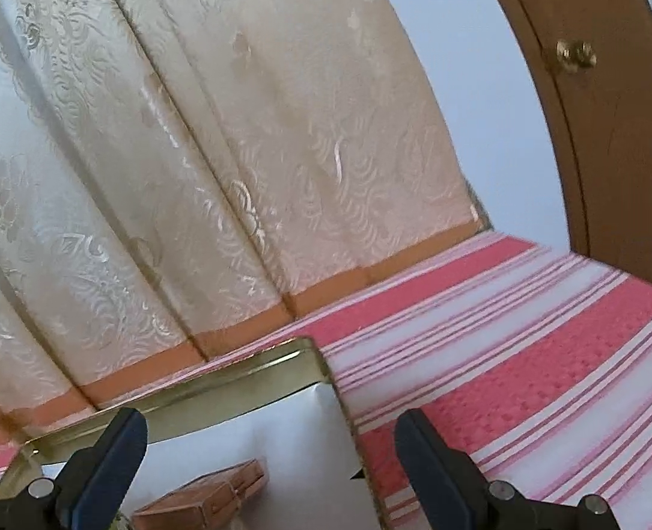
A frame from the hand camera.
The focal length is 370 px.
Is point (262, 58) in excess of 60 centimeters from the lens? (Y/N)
N.
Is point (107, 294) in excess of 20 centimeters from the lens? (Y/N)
Y.
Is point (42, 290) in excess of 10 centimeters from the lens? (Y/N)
Y.
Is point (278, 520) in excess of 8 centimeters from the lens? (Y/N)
Y.
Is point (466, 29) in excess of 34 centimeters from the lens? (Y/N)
Y.
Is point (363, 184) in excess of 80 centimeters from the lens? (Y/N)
N.
